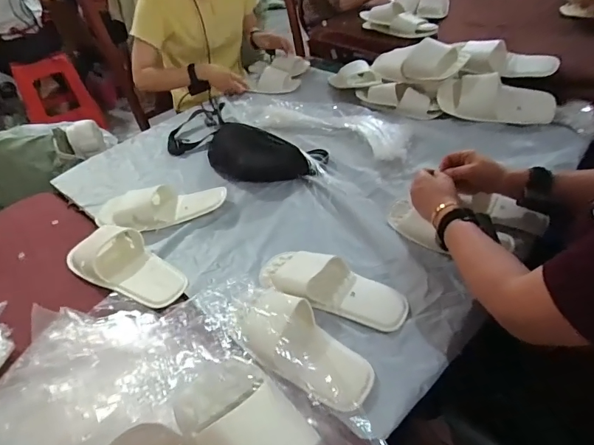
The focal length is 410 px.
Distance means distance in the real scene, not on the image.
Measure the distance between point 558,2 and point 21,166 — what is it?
166.5 centimetres

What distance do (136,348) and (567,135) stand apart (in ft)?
2.989

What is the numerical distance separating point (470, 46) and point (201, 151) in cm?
68.5

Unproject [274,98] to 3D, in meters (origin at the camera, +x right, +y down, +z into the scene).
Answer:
(-0.061, -0.333, 1.111)

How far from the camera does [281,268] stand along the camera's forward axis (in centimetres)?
70.5

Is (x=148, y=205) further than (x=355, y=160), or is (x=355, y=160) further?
(x=355, y=160)

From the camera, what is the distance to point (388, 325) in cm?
62.5

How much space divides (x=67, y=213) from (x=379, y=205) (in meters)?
0.668

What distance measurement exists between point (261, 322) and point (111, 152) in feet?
2.256

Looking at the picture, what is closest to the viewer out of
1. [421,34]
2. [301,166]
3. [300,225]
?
[300,225]

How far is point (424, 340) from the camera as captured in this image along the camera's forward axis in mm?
611

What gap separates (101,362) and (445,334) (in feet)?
1.635

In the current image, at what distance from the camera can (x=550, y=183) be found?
0.667 metres

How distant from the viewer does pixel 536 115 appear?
0.902 metres

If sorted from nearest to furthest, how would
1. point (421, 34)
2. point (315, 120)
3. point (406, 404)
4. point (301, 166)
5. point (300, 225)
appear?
point (406, 404) < point (300, 225) < point (301, 166) < point (315, 120) < point (421, 34)

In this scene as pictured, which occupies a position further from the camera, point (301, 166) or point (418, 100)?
point (418, 100)

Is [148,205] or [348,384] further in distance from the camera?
[148,205]

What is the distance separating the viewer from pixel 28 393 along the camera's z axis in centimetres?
56.4

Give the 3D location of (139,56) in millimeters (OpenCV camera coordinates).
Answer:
(-464, -489, 1218)

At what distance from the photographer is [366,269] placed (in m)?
0.729

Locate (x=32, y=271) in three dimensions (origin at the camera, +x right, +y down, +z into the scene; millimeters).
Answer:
(-495, 92, 777)

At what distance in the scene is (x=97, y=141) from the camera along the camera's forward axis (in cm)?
111.4

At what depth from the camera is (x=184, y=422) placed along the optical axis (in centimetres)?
37.0
